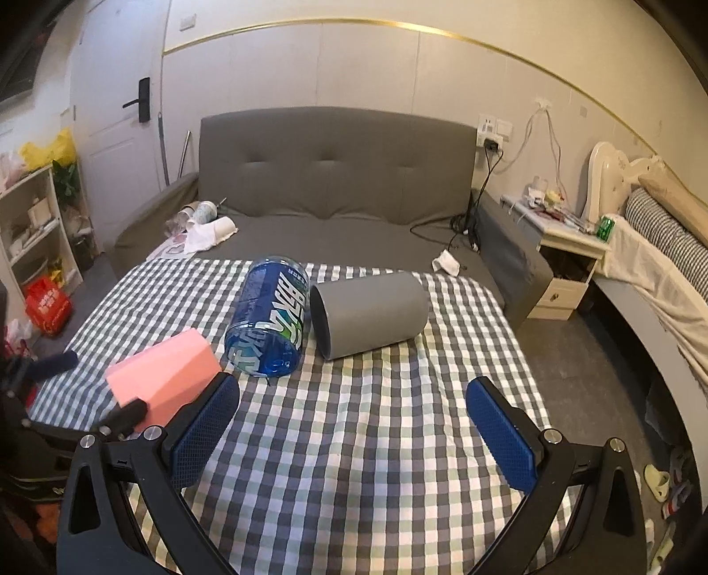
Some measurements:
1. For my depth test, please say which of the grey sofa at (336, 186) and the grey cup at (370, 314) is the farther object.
The grey sofa
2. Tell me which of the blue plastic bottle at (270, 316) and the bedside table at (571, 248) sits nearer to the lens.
The blue plastic bottle
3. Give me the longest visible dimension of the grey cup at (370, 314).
About 0.119 metres
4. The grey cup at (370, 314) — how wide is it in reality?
About 0.068 metres
